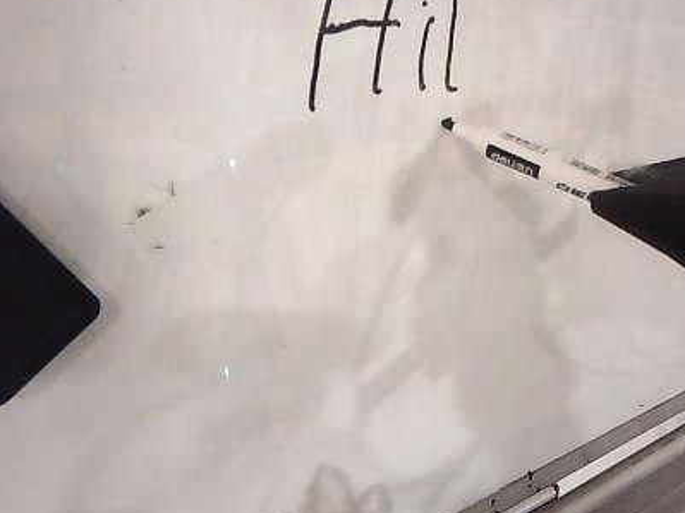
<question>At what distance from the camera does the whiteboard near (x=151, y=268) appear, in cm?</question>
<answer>30.5 cm</answer>
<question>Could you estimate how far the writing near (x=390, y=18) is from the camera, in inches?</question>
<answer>13.5 in</answer>
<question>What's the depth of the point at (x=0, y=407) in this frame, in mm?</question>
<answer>283 mm</answer>
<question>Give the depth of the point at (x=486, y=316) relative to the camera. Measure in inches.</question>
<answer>17.5 in</answer>
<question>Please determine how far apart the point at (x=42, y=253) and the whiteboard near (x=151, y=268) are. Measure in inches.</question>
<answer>2.1 in</answer>
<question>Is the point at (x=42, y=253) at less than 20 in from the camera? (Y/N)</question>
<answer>Y</answer>
